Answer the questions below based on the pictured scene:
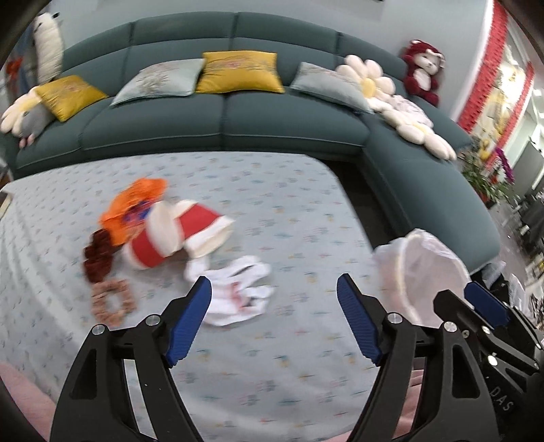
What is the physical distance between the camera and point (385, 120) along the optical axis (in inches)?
37.35

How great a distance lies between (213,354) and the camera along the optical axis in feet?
0.698

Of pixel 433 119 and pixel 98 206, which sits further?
pixel 433 119

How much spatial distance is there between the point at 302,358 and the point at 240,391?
8.9cm

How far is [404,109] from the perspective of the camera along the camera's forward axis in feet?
3.679

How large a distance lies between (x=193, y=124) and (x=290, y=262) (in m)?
0.704

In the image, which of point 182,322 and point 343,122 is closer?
point 182,322

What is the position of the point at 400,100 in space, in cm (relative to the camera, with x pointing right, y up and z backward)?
(95.4, 90.5, -116.1)

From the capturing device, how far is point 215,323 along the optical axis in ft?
0.773

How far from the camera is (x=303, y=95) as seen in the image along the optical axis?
0.920 metres

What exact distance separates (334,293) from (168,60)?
1431 mm

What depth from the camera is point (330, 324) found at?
26.0 cm

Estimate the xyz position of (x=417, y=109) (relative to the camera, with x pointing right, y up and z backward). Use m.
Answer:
(1.098, 0.851, -1.146)

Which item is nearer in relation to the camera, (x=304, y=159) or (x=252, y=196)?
(x=252, y=196)

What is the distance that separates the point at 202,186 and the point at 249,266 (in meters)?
0.195

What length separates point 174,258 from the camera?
286 millimetres

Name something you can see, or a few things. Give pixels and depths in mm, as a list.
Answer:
- sofa (224, 116): 766 mm
- table cloth (272, 211): 376 mm
- dark red scrunchie (99, 255): 231 mm
- orange wrapper (133, 204): 315 mm

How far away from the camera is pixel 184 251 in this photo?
11.69 inches
